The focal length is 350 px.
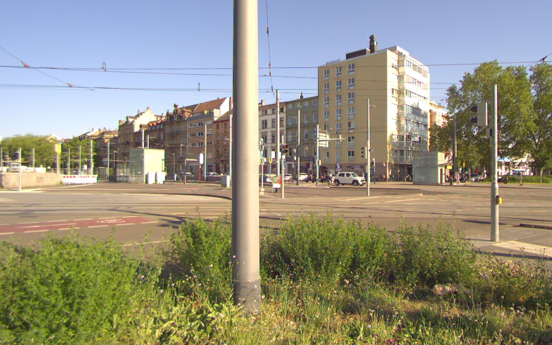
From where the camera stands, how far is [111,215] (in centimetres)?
1195

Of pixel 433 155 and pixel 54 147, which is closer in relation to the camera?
pixel 54 147

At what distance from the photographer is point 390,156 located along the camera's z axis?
6327 centimetres

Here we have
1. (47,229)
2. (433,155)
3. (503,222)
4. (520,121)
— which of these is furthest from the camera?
(520,121)

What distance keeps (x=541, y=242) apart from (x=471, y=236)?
139 cm

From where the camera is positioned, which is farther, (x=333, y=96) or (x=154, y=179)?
(x=333, y=96)

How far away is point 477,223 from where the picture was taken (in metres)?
10.1

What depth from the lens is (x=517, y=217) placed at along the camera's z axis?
11.2 metres

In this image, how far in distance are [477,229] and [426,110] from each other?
73.8 meters

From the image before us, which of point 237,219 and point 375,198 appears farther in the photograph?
point 375,198

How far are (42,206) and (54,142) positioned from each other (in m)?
29.7

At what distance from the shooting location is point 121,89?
20.6 meters

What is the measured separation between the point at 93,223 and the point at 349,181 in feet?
110

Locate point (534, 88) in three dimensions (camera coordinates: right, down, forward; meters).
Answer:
(46.51, -14.62, 60.59)

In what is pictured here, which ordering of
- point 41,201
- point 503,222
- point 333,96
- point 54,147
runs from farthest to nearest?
point 333,96 > point 54,147 > point 41,201 > point 503,222

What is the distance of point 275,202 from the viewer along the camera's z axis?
16501 millimetres

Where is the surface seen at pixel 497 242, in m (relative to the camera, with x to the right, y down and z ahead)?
(4.80, 1.45, 7.37)

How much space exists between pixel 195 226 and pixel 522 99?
191 feet

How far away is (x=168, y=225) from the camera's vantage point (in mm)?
9940

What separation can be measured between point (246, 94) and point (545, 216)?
1230cm

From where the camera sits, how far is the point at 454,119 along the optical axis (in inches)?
2341

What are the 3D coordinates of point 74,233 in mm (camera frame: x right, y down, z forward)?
(-4789, 1386, 8679)

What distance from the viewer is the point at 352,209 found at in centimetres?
1399
